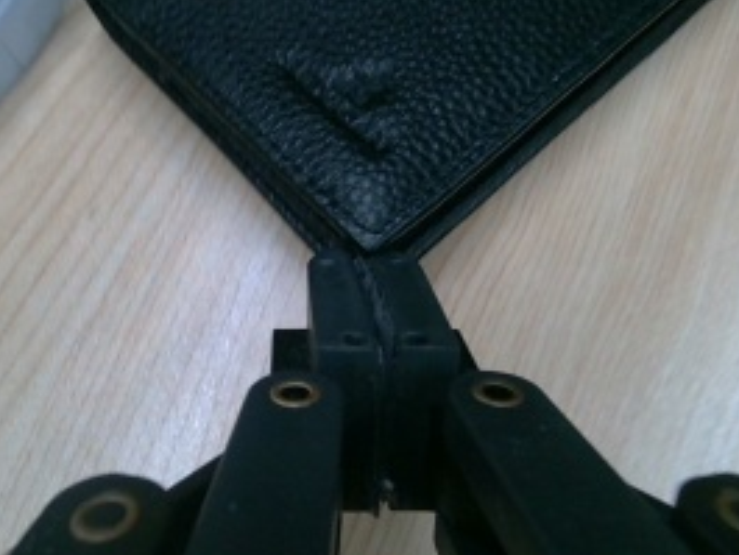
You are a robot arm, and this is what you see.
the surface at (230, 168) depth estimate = 13.0 cm.
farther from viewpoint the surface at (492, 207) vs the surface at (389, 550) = The surface at (492, 207).
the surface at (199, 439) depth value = 11.3 cm.
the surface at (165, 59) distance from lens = 11.7 cm.
